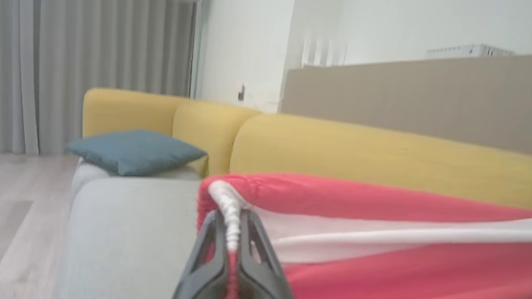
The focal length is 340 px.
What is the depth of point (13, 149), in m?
3.031
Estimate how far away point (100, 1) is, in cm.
299.8
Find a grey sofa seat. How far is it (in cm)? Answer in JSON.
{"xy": [133, 213], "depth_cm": 93.1}
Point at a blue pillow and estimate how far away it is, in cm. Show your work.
Location: (138, 153)
Opposite edges: (73, 153), (206, 153)
Size in pixels = 206 − 73 = 133 px
True size ≈ 59.7 cm
Distance = focal length × true size ÷ size in pixels = 340 × 59.7 ÷ 133 = 152.6 cm
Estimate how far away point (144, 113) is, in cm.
251.1
